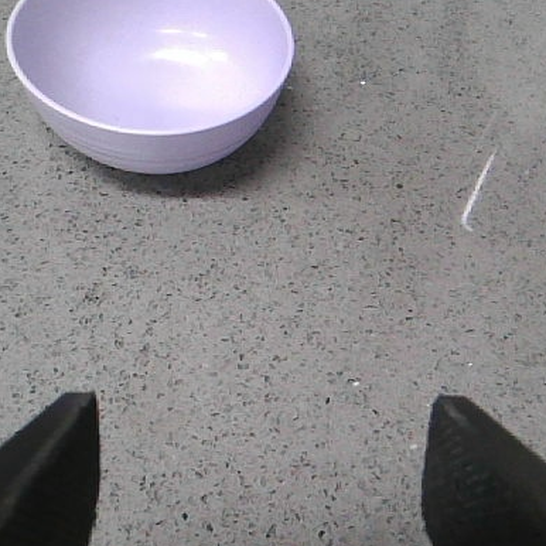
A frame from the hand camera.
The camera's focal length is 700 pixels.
Estimate the sideways and vertical offset of the bowl from the gripper's line of sight.
Shift it 61 millimetres left and 40 millimetres up.
How far forward along the gripper's pointing direction does the bowl sit relative to the gripper's fingertips?
The bowl is 302 millimetres ahead.
